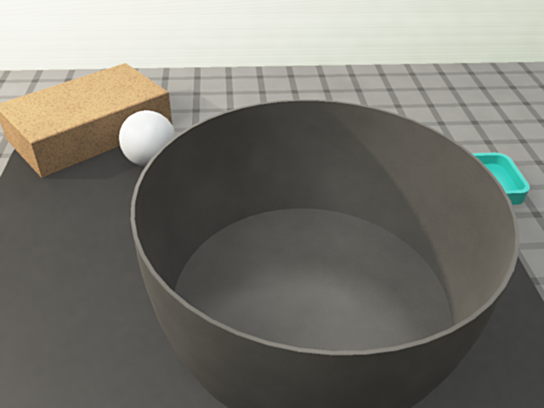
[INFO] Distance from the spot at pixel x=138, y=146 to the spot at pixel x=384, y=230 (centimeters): 17.5
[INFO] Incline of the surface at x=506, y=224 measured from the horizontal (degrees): 89
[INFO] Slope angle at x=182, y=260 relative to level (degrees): 72
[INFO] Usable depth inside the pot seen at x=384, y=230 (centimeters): 7.6
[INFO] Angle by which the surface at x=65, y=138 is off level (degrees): 90
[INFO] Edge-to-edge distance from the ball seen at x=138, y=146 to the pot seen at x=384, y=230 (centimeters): 6.8
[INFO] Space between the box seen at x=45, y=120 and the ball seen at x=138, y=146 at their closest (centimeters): 1.2
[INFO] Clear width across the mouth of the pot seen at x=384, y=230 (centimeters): 17.4
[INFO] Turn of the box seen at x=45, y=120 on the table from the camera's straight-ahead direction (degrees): 47
